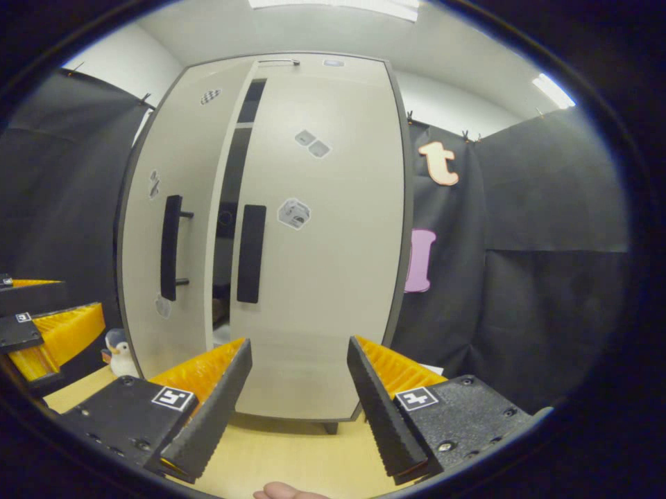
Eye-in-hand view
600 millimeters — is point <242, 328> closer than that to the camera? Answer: Yes.
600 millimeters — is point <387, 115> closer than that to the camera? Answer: Yes.
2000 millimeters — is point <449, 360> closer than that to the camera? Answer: Yes.
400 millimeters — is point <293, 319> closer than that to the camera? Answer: Yes.
